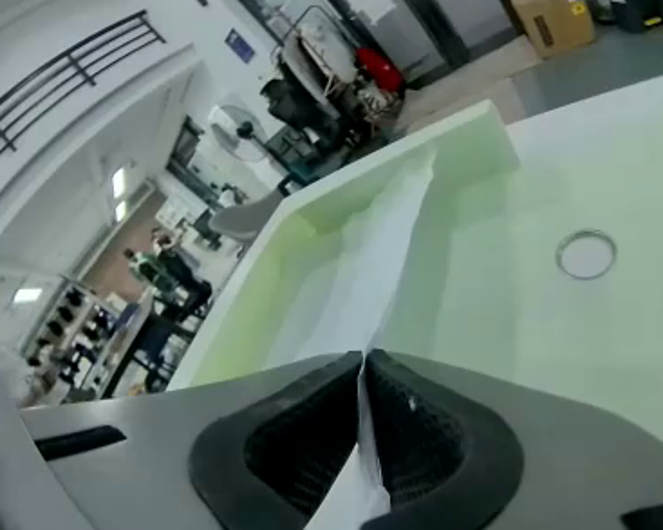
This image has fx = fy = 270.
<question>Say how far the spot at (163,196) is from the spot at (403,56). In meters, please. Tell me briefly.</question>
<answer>Roughly 6.07 m in a straight line.</answer>
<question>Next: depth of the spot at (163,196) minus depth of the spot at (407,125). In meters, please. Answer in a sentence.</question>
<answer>I'd say 3.67 m.</answer>
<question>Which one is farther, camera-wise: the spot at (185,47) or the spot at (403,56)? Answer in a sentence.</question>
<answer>The spot at (185,47) is further.</answer>
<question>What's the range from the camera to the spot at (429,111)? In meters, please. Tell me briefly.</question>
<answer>Roughly 2.22 m.</answer>
